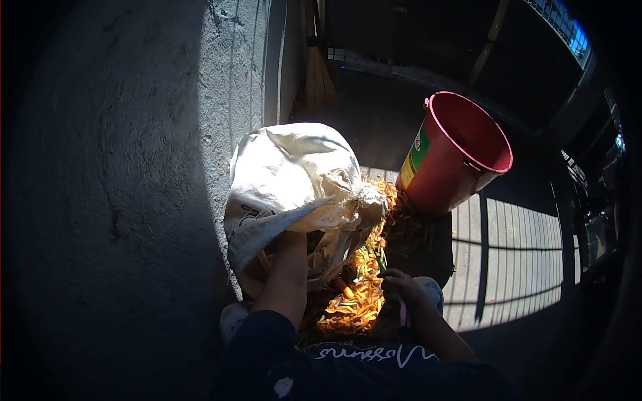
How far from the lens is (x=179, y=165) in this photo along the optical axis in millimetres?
376

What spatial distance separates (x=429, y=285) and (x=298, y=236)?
347 millimetres

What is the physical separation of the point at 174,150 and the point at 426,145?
826 mm

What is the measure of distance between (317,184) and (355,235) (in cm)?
21.2

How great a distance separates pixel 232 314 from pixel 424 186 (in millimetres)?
881

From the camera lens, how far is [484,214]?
1.00 metres

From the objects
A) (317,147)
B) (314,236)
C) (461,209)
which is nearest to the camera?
(317,147)

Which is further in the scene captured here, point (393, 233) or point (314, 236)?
point (393, 233)

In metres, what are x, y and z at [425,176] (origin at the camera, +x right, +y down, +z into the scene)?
(0.461, -0.119, 0.794)

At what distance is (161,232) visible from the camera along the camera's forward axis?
0.33 metres

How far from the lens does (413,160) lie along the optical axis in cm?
84.3

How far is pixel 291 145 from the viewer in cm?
59.7

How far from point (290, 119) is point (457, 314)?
155.6 centimetres

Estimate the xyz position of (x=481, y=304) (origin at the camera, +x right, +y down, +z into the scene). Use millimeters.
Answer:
(927, 570, 777)

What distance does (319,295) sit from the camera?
0.75m

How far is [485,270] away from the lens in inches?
33.89

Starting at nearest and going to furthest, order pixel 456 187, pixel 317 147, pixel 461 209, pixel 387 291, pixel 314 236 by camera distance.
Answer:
1. pixel 387 291
2. pixel 317 147
3. pixel 314 236
4. pixel 456 187
5. pixel 461 209

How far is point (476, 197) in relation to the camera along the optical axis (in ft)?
3.46

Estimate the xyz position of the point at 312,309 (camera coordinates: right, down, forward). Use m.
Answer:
(-0.023, 0.433, 0.761)

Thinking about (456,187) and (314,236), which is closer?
(314,236)

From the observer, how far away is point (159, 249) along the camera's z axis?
1.085 ft

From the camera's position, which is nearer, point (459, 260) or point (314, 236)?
point (314, 236)

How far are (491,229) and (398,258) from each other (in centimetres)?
72.7
